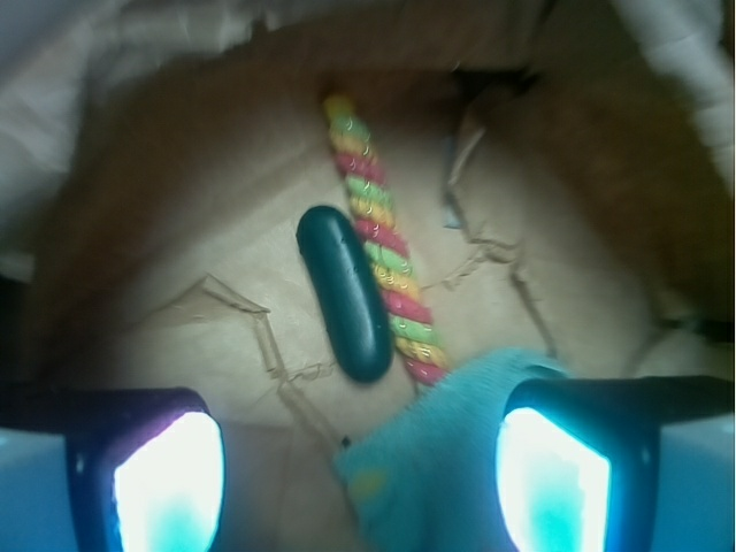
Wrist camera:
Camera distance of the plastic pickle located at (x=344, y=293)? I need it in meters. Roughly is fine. 0.15 meters
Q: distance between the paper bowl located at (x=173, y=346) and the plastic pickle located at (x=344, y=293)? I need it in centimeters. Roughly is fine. 7 centimeters
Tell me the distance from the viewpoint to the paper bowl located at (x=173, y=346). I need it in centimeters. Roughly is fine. 15 centimeters
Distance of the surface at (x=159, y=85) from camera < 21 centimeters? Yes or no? Yes
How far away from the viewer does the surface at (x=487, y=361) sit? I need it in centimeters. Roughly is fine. 15 centimeters
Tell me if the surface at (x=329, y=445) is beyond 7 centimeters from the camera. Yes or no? Yes
